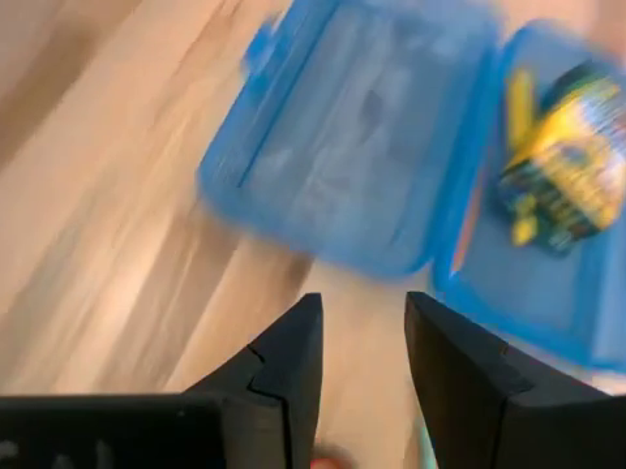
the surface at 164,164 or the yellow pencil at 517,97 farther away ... The yellow pencil at 517,97
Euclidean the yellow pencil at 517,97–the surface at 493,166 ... 6 centimeters
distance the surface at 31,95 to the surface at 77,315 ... 13 centimeters
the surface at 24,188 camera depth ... 24 centimeters
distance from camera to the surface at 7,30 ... 26 centimeters
